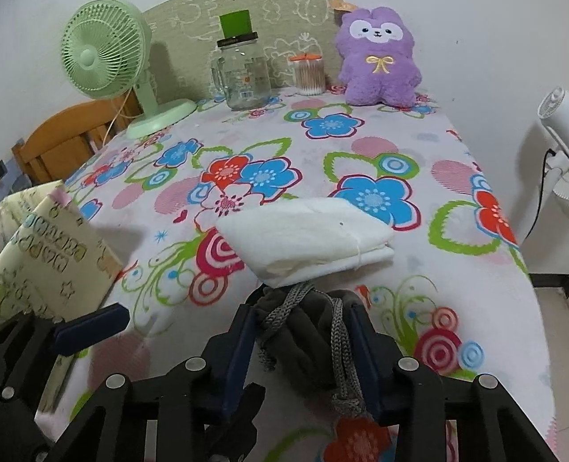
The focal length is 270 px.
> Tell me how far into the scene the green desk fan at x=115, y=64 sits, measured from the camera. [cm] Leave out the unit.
34.9
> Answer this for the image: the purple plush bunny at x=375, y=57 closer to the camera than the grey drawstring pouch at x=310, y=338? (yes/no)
no
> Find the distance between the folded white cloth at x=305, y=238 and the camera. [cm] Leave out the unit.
14.1
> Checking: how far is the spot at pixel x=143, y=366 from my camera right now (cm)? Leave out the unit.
14.6
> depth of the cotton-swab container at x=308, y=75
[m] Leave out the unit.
0.447
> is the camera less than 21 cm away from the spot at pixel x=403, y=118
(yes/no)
no
